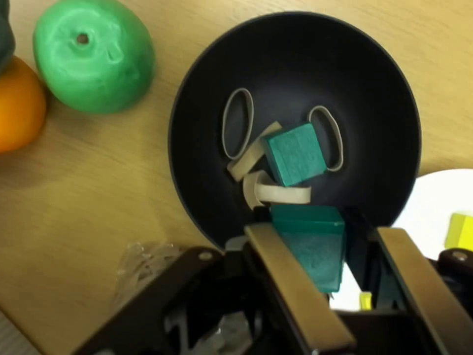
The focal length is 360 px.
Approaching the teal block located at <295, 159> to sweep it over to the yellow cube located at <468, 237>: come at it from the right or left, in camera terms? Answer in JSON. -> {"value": "left"}
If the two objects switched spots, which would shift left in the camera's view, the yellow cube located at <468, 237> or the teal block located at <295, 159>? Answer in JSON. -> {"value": "the yellow cube"}
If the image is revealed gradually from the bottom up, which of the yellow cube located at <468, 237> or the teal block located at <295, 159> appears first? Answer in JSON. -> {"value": "the yellow cube"}
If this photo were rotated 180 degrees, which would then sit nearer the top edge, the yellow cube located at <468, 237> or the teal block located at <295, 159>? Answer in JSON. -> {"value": "the yellow cube"}
